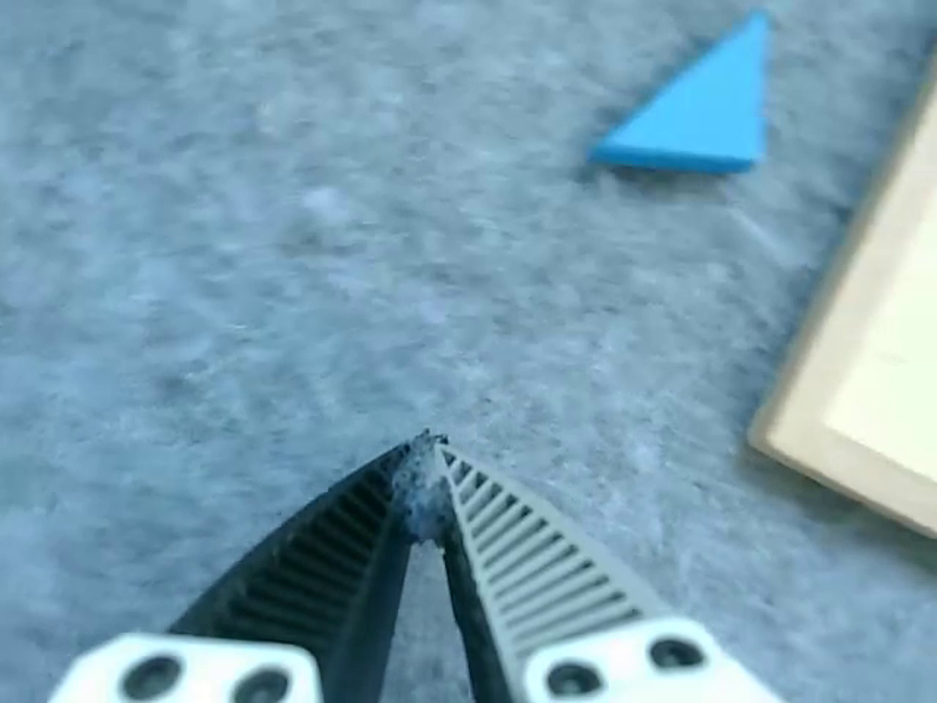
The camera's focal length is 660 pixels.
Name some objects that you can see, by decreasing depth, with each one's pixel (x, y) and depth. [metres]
- wooden tray: [852, 406]; 0.135 m
- blue triangle block: [709, 119]; 0.131 m

